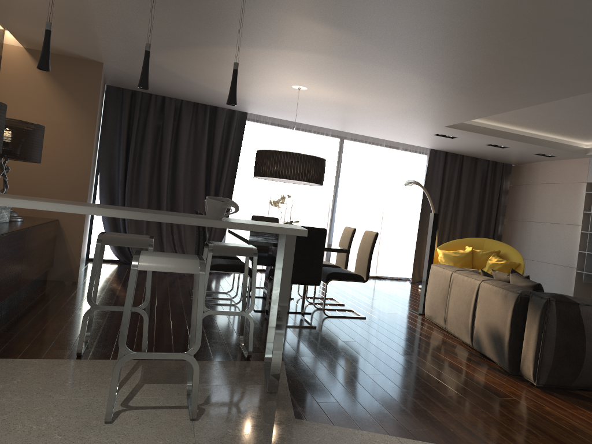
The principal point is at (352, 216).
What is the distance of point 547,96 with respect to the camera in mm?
4984

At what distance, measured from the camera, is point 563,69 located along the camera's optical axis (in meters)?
4.12

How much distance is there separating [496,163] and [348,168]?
3102mm

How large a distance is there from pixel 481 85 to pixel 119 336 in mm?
3848

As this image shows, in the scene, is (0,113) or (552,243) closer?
(0,113)

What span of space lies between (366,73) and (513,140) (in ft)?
11.4

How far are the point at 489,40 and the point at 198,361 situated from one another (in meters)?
3.07

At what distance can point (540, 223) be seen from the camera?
358 inches

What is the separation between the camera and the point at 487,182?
1003 centimetres

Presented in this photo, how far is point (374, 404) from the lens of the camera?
307 centimetres

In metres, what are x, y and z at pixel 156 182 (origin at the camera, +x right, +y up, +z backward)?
(-2.90, 0.51, -7.57)

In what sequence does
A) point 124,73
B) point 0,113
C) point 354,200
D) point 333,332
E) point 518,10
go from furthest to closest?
point 354,200 → point 124,73 → point 333,332 → point 0,113 → point 518,10

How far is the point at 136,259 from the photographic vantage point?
2.46 meters

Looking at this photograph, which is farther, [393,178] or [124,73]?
[393,178]

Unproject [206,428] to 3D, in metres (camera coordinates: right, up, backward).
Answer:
(-0.71, -1.03, -2.48)

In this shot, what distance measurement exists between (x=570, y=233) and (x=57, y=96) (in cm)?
759

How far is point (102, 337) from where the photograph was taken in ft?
12.3

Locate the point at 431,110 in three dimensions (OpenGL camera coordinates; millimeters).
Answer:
(971, 1294, -6194)

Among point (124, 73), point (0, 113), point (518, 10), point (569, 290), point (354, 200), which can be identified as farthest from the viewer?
point (354, 200)

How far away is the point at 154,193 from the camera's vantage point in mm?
7558

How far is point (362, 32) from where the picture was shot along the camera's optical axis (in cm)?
383

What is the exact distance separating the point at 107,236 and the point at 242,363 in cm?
124

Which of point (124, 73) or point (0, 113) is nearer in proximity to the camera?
point (0, 113)
